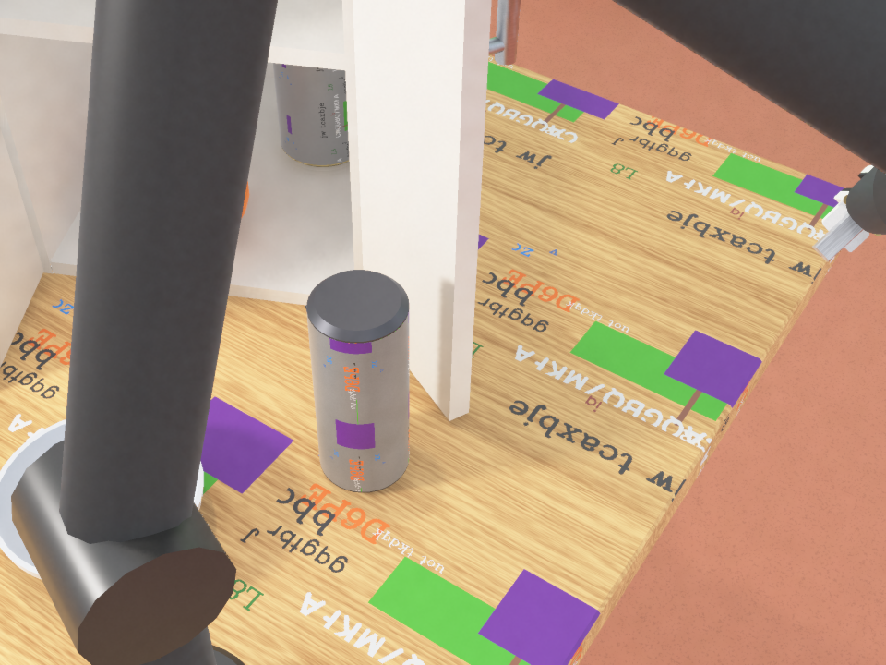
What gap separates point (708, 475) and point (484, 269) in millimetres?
964

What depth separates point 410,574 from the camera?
25.49 inches

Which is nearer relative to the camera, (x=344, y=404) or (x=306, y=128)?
(x=344, y=404)

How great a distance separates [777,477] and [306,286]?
108.6 cm

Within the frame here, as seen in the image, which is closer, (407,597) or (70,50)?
(407,597)

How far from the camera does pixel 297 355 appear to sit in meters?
0.760

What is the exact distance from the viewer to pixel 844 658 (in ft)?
4.875

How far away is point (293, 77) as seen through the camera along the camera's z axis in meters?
0.823

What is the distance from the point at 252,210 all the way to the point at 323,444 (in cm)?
24.3

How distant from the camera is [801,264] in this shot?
2.726 ft

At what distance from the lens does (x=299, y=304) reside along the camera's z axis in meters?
0.793

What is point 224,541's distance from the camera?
2.165 feet

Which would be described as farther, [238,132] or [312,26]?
[312,26]

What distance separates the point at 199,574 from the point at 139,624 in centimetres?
2.8

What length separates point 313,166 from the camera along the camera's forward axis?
88.0 cm

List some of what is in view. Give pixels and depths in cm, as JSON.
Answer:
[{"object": "can", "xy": [361, 378], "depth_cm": 60.9}]

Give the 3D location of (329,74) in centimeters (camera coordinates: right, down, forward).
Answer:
(-7.9, -17.9, 81.9)

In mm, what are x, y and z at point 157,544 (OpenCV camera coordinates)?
(-100, 74, 414)
